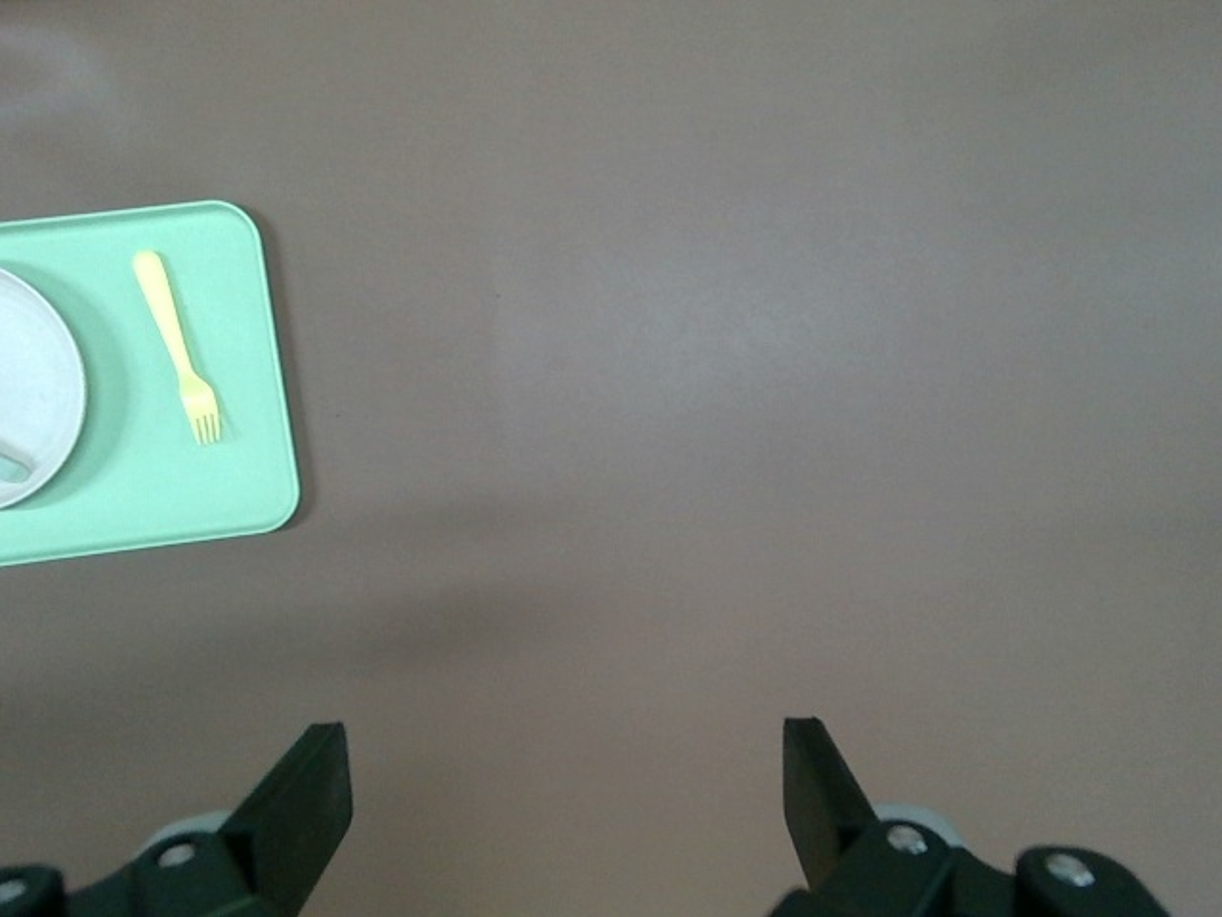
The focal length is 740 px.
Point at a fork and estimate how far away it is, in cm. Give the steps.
Pixel: (180, 346)
Endpoints: (144, 250), (214, 442)
Apparent size = sqrt((214 - 144)^2 + (442 - 250)^2) = 204 px
Real size: about 16.0 cm
Distance from the camera = focal length * real size / apparent size = 740 * 16.0 / 204 = 58.0 cm
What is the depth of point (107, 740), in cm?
61.5
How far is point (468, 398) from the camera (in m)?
0.605
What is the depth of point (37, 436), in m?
0.590
